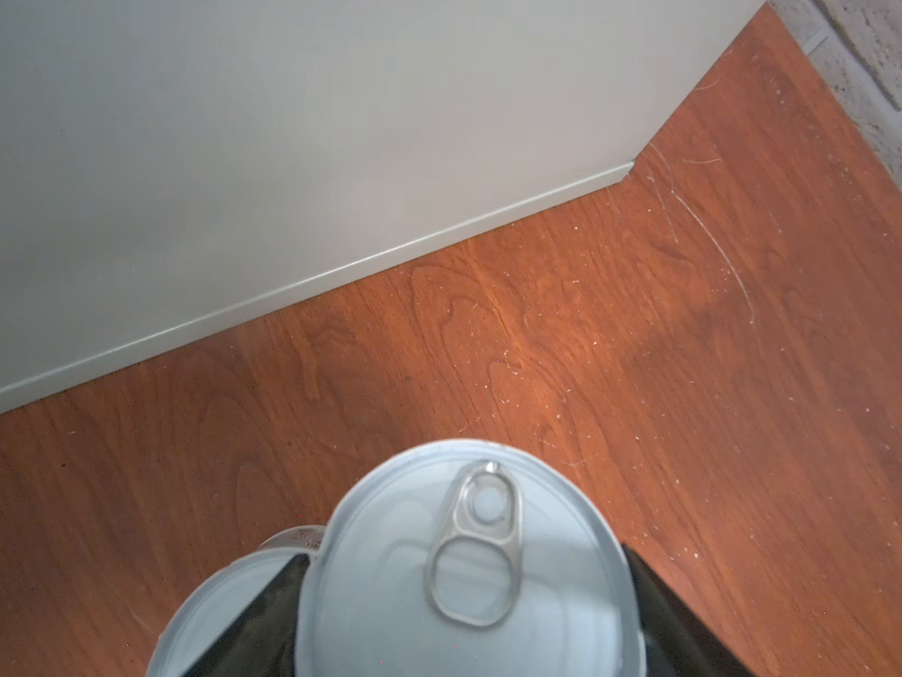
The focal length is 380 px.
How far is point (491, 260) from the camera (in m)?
0.257
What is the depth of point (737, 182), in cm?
32.7
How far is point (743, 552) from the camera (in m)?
0.244
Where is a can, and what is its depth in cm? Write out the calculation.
Location: (469, 570)
Edge pixels: (314, 558), (625, 558)
Apparent span = 625 - 314 = 311 px
Physical span ~ 7.0 cm
Depth = focal length * physical span / apparent span = 380 * 7.0 / 311 = 8.6 cm
